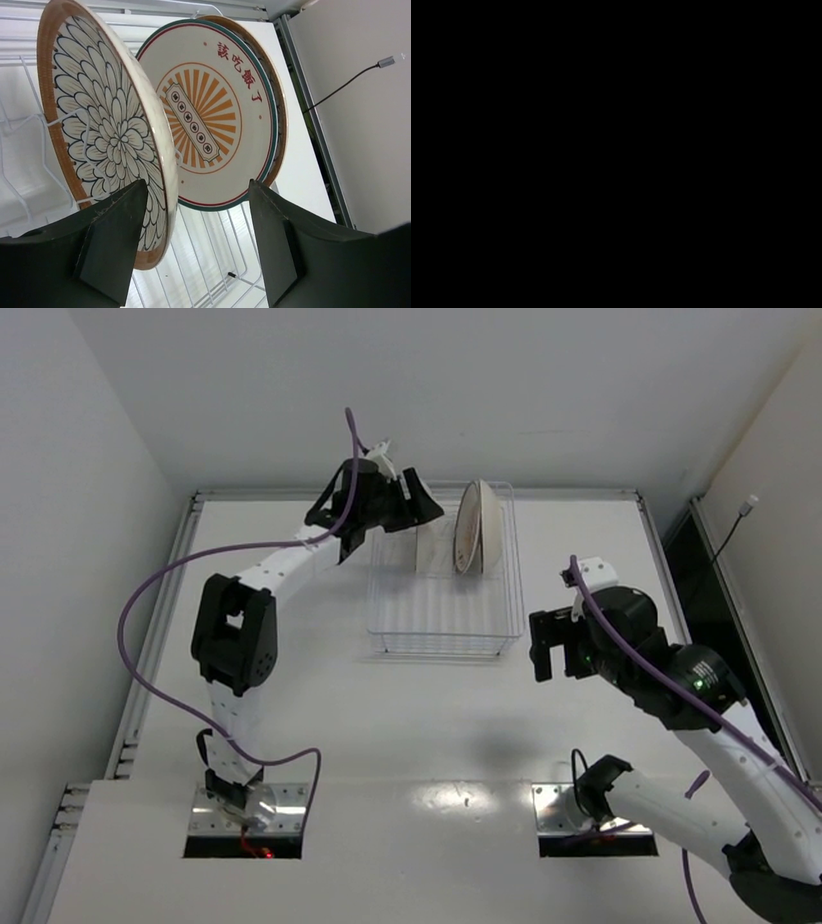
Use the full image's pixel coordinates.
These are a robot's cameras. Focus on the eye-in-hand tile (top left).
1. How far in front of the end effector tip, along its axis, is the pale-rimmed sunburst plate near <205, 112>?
12.6 centimetres
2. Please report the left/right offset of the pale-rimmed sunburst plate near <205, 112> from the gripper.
0.6 centimetres to the right
